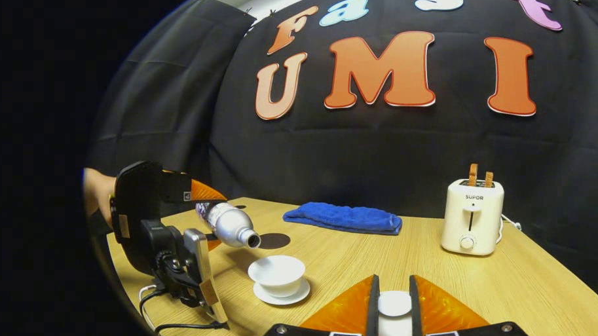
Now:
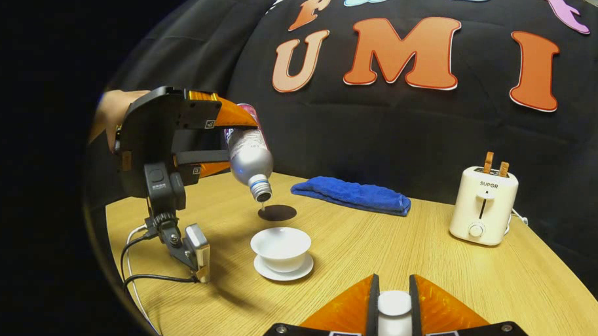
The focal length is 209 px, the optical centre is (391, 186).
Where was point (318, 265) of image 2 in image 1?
[315, 288]
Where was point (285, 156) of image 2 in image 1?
[275, 184]
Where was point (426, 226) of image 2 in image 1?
[418, 242]
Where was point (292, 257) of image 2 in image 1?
[289, 283]
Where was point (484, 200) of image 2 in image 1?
[471, 213]
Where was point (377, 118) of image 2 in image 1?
[360, 140]
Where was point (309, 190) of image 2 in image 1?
[301, 217]
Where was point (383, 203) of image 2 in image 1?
[374, 224]
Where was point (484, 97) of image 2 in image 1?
[462, 109]
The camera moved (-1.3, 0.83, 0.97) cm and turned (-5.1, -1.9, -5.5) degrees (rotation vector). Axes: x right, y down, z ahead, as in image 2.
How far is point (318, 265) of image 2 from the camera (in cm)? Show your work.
In image 1: (315, 288)
Lens distortion: too large to triangulate
Estimated depth: about 27.8 cm
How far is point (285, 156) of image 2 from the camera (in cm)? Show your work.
In image 1: (275, 184)
Lens distortion: too large to triangulate
Estimated depth: about 70.9 cm
